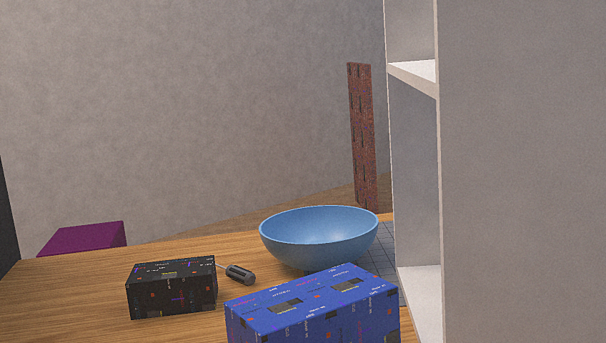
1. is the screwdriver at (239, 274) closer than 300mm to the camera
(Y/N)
N
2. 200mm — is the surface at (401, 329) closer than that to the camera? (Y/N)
N
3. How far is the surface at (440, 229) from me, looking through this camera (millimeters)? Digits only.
380
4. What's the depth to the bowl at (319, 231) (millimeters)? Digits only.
811
